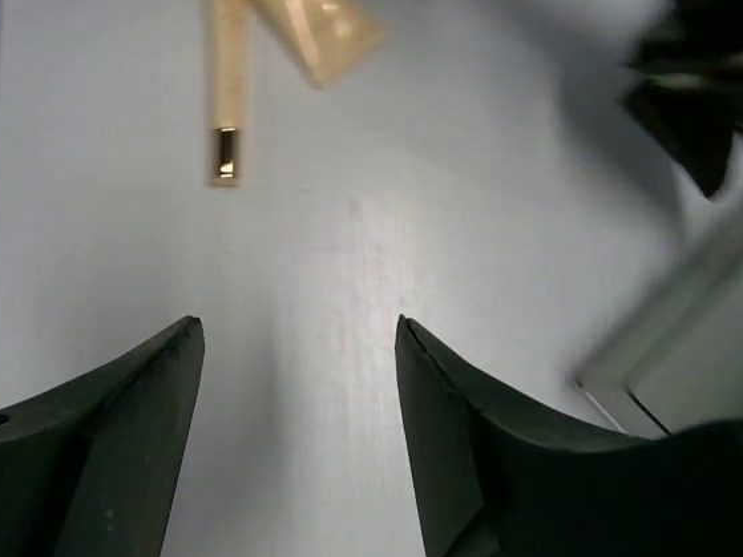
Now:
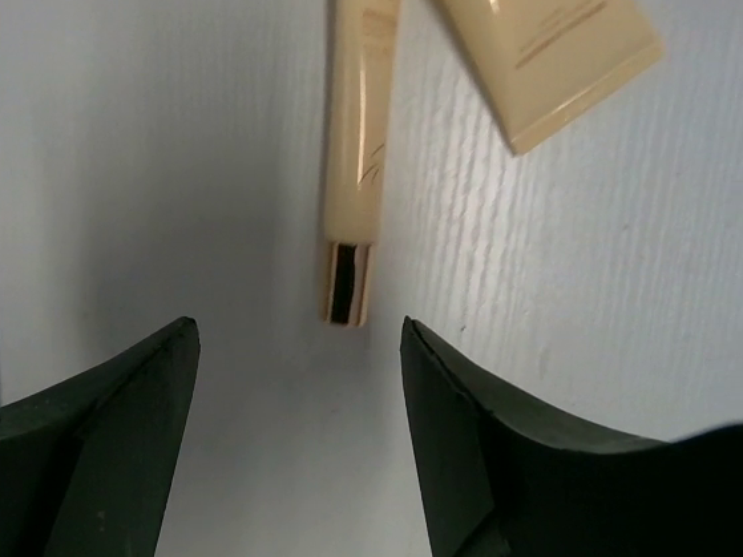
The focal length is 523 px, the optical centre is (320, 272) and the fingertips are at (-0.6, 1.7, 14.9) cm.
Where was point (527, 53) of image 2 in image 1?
[316, 29]
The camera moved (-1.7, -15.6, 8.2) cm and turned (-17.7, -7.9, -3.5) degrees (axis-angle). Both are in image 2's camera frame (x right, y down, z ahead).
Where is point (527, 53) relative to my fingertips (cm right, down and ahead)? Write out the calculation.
In image 1: (316, 29)
Lens distortion: small
Corrected for the turn = (316, 29) rotated by (17.7, 7.9, 3.5) degrees = (421, -212)
Disparity in y = -212 − 53 = -265 px
Pixels from centre = -212 − 272 = -484 px
Depth = (focal length × move down − pixels from centre × move ahead) / disparity = (523 × (-15.6) − (-484) × 8.2) / (-265) = (-8158.8 − (-3968.8)) / (-265) = -4190 / (-265) = 15.8 cm
Right of the camera = (x − centre x) × depth / focal length = (527 − 320) × 15.8 / 523 = 6.3 cm
Down from the camera = (y − centre y) × depth / focal length = (53 − 272) × 15.8 / 523 = -6.6 cm
From the fingertips = (right, down, depth) − fingertips = (6.3, -6.6, 15.8) − (-0.6, 1.7, 14.9) = (6.9, -8.3, 0.9) cm
Between the fingers? no
